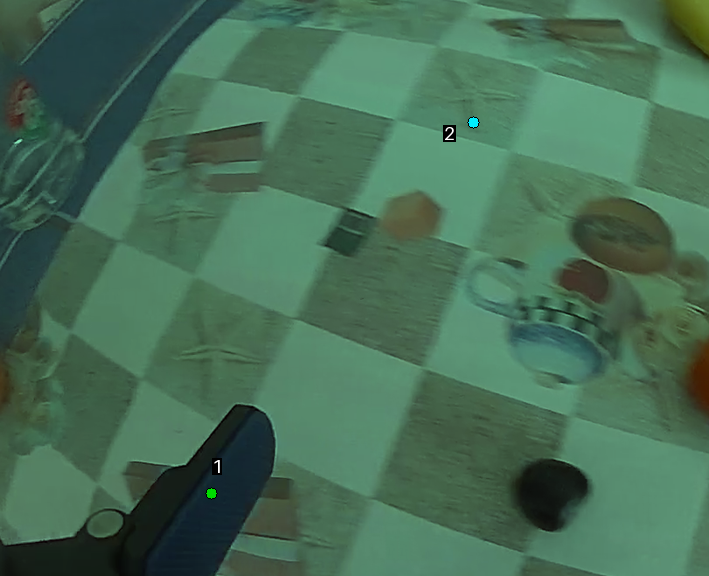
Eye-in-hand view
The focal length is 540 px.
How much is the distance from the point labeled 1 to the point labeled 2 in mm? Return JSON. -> {"answer_mm": 245}
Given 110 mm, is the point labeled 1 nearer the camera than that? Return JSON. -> {"answer": true}
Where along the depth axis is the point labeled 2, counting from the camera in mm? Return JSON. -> {"answer_mm": 278}
